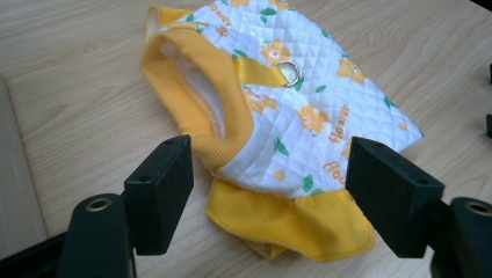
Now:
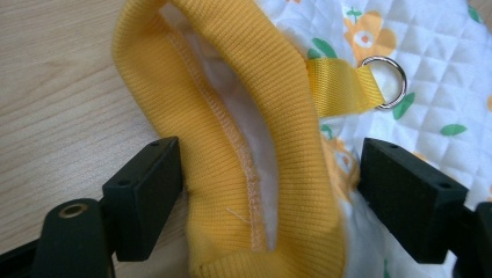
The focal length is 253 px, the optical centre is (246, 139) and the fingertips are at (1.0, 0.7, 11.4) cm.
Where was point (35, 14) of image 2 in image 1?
[93, 66]
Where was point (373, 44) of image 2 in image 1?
[279, 56]
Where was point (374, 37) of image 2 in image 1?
[279, 52]
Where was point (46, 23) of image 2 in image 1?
[99, 69]
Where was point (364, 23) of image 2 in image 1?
[273, 46]
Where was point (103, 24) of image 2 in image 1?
[130, 66]
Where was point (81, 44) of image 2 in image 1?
[119, 77]
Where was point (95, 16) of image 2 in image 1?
[125, 63]
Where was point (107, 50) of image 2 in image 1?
[133, 78]
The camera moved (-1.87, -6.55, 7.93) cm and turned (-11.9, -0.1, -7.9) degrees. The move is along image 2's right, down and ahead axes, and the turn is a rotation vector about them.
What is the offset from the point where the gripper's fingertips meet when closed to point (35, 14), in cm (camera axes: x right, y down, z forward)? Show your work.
Match in image 1: (93, 66)
Lens distortion: small
Without the rotation = (93, 66) rotated by (11.9, 0.1, 7.9) degrees = (95, -19)
Shift in x = 95 − 35 = 60 px
Pixels from centre = 95 − 246 = -151 px
Depth = (focal length × move right − pixels from centre × move ahead) ÷ shift = (253 × (-1.87) − (-151) × 7.93) ÷ 60 = (-473.11 − (-1197.43)) ÷ 60 = 724.32 ÷ 60 = 12.1 cm
Right of the camera = (x − centre x) × depth ÷ focal length = (35 − 246) × 12.1 ÷ 253 = -10.1 cm
Down from the camera = (y − centre y) × depth ÷ focal length = (14 − 139) × 12.1 ÷ 253 = -6.0 cm
From the fingertips = (right, down, depth) − fingertips = (-10.1, -6.0, 12.1) − (1.0, 0.7, 11.4) = (-11.1, -6.7, 0.7) cm
Between the fingers? no
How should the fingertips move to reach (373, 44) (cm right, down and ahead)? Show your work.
Match in image 1: (279, 56)
Lens distortion: small
Without the rotation = (279, 56) rotated by (11.9, 0.1, 7.9) degrees = (299, -1)
Shift in x = 299 − 373 = -74 px
Pixels from centre = 299 − 246 = 53 px
Depth = (focal length × move right − pixels from centre × move ahead) ÷ shift = (253 × (-1.87) − 53 × 7.93) ÷ (-74) = (-473.11 − 420.29) ÷ (-74) = -893.4 ÷ (-74) = 12.1 cm
Right of the camera = (x − centre x) × depth ÷ focal length = (373 − 246) × 12.1 ÷ 253 = 6.1 cm
Down from the camera = (y − centre y) × depth ÷ focal length = (44 − 139) × 12.1 ÷ 253 = -4.5 cm
From the fingertips = (right, down, depth) − fingertips = (6.1, -4.5, 12.1) − (1.0, 0.7, 11.4) = (5.1, -5.2, 0.7) cm
Between the fingers? no
